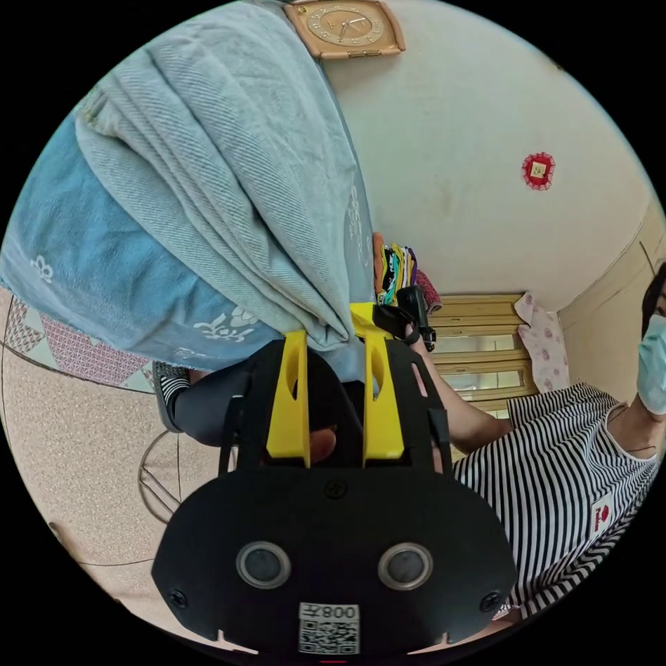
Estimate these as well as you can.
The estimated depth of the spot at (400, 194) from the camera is one hundred fourteen centimetres.
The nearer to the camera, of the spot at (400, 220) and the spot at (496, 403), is the spot at (400, 220).
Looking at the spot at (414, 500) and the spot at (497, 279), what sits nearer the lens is the spot at (414, 500).
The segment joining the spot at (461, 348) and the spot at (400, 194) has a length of one hundred eighty-six centimetres.
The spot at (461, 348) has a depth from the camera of two hundred eleven centimetres.
